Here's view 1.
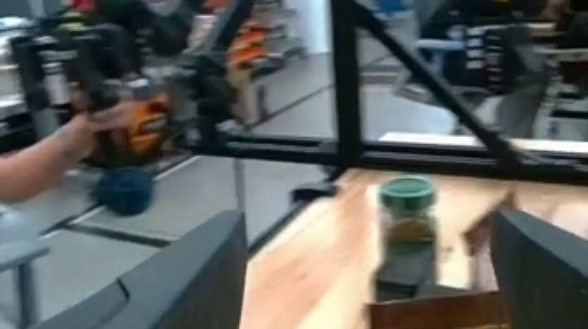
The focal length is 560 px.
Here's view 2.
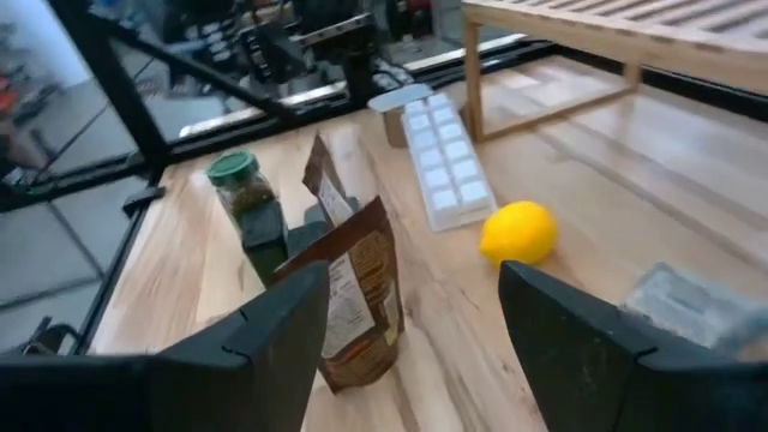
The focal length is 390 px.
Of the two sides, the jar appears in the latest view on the left.
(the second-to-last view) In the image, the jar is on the right.
